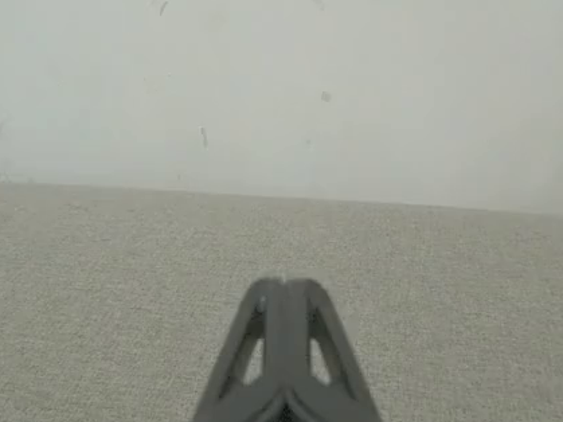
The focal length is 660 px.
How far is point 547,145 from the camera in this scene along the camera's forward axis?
2.022 ft

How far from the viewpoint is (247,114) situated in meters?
0.657

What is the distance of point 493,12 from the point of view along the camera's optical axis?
56.8 centimetres

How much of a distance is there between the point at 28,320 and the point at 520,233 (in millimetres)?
322

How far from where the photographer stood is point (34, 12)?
0.647 metres

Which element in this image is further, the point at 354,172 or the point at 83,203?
the point at 354,172

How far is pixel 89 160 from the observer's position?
0.717 meters

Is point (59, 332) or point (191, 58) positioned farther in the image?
point (191, 58)

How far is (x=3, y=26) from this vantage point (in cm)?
66.0

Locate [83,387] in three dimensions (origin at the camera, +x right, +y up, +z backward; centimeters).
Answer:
(-9.4, -8.4, -31.5)

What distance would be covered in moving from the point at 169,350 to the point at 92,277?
92 mm

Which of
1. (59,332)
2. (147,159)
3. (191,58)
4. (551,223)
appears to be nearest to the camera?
(59,332)

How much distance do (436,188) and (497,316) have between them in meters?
0.304

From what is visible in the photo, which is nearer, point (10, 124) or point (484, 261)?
point (484, 261)

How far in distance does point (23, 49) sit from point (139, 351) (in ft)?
1.463

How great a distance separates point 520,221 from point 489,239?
4.7 cm

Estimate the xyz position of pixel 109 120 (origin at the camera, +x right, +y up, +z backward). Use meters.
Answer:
(-0.178, 0.093, -0.690)

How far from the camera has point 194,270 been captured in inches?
16.06

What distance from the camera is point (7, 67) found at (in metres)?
0.682

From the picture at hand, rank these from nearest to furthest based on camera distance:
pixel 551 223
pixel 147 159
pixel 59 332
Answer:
pixel 59 332, pixel 551 223, pixel 147 159

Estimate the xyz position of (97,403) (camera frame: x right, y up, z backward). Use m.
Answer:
(-0.085, -0.089, -0.305)

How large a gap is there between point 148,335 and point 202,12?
1.201 ft

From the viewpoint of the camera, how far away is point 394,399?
0.305 metres
